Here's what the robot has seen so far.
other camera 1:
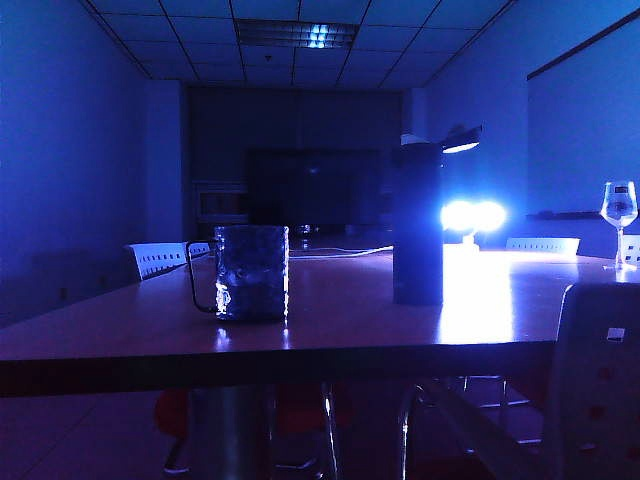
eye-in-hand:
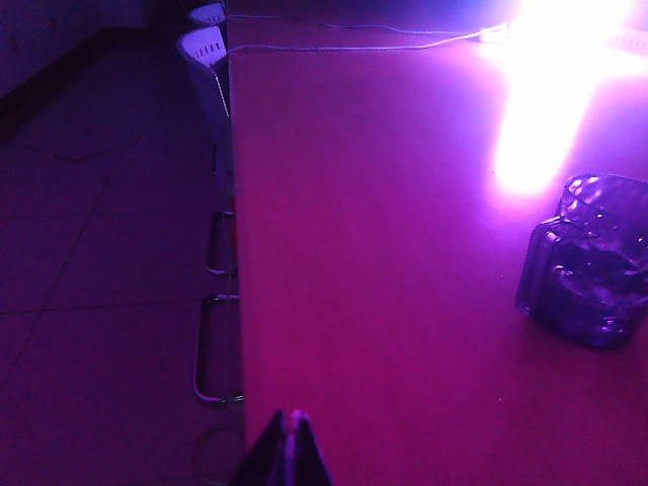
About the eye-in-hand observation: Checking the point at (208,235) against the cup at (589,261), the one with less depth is the cup at (589,261).
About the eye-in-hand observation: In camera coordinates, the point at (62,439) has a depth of 1.17 m.
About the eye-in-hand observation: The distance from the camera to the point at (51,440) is 1.17 m.
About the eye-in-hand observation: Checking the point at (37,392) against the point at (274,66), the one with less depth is the point at (274,66).
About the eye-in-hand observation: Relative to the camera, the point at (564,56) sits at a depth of 1.30 m.
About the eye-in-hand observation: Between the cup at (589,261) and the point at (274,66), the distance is 0.89 m.
